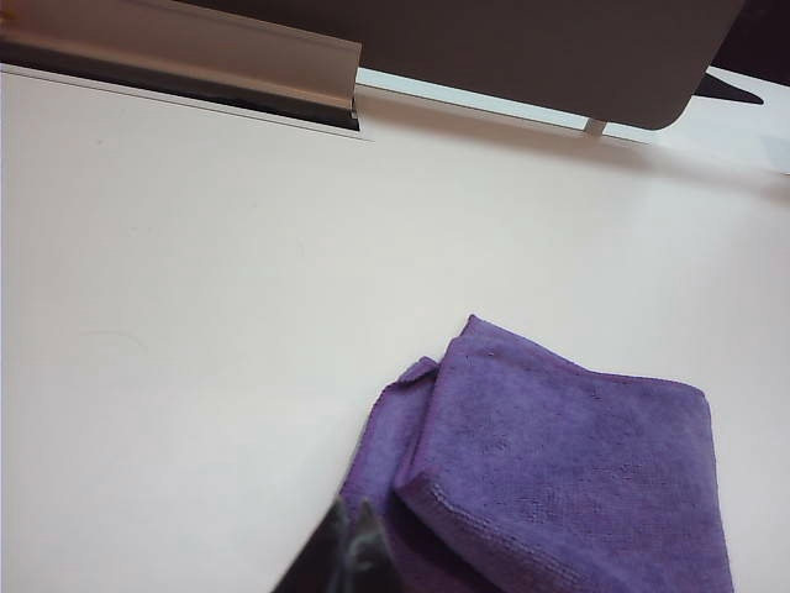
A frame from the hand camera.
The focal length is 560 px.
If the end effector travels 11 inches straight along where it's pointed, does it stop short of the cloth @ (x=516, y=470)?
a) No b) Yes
a
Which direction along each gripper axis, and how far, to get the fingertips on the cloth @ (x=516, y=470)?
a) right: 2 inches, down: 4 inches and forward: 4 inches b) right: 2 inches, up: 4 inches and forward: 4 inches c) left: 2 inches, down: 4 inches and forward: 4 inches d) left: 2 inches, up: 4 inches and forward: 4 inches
a
